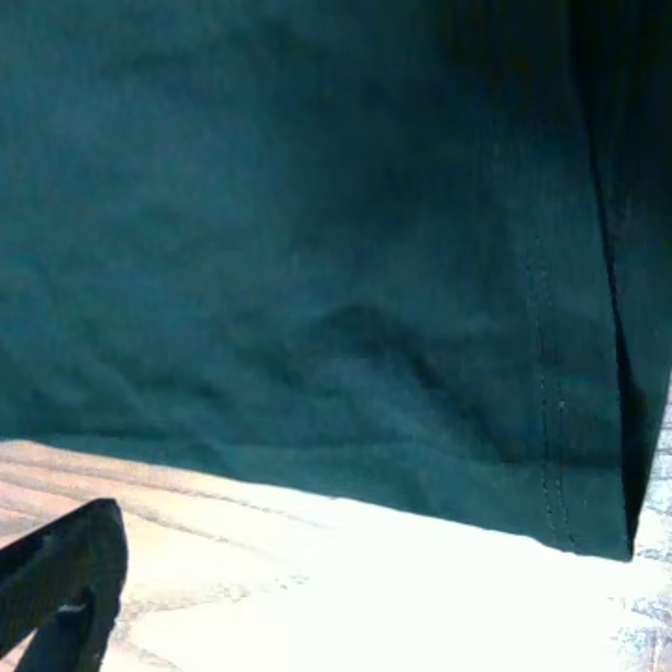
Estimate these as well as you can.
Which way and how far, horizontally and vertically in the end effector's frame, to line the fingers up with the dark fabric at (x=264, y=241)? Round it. 3 cm left / 3 cm up
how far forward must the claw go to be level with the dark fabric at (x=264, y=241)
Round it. approx. 6 cm
